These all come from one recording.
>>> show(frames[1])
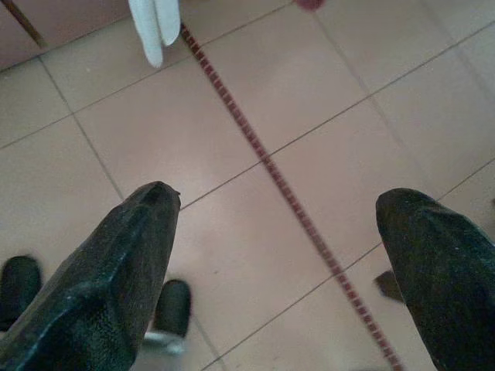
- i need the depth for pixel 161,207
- About 83 millimetres
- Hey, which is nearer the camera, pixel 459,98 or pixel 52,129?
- Pixel 52,129
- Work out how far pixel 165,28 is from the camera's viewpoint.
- About 655 millimetres
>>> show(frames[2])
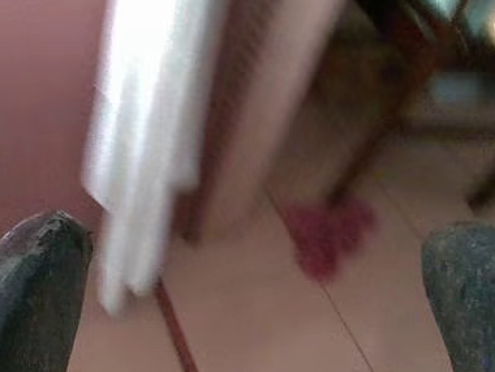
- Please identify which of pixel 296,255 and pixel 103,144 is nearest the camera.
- Pixel 103,144
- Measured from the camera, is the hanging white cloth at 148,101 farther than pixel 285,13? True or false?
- False
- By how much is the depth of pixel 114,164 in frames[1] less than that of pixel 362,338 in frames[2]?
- 344 millimetres
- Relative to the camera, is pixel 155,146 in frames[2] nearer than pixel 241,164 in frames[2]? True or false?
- True
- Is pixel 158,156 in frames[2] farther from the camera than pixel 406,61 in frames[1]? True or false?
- False
